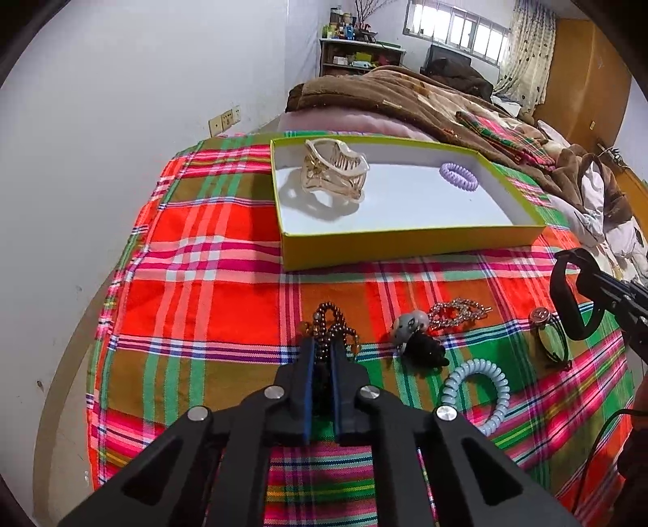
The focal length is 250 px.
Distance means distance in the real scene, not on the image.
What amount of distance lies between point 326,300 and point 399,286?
0.052 m

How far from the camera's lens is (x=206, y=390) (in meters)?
0.118

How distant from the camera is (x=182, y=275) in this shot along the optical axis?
156 mm

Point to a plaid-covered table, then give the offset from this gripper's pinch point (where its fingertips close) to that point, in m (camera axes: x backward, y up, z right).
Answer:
(227, 292), offset (-0.022, 0.026, -0.059)

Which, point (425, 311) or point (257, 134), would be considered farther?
point (257, 134)

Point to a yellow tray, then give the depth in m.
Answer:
(405, 243), 0.167 m

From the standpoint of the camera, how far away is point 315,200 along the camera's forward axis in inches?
8.43

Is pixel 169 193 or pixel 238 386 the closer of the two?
pixel 238 386

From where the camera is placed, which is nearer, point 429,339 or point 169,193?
point 429,339

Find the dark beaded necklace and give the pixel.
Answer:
(330, 324)

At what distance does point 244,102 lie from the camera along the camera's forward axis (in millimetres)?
1036

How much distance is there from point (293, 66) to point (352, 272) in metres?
1.870

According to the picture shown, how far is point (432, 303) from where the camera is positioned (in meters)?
0.163

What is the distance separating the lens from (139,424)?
9.8 centimetres

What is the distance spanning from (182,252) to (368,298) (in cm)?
14.0

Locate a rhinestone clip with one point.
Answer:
[458,312]

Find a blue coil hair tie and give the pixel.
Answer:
(478, 389)

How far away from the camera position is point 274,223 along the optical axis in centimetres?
19.4

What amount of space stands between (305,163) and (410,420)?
8.61 inches

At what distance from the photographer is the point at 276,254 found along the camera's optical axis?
17.6cm

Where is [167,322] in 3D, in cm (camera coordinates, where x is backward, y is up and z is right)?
(-13.6, -2.7, -9.7)

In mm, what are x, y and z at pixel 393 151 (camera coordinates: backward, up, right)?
(-258, 151, 87)
